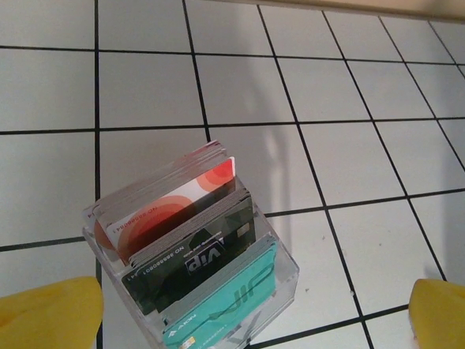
In the photo, the black card @ column 197, row 254 is found to the left of the gripper.
Along the tool axis, the black card @ column 197, row 254 sits beyond the tool tip by 0.090 m.
The off-center distance of the red-and-white card @ column 181, row 198 from the gripper centerline is 0.045 m left.
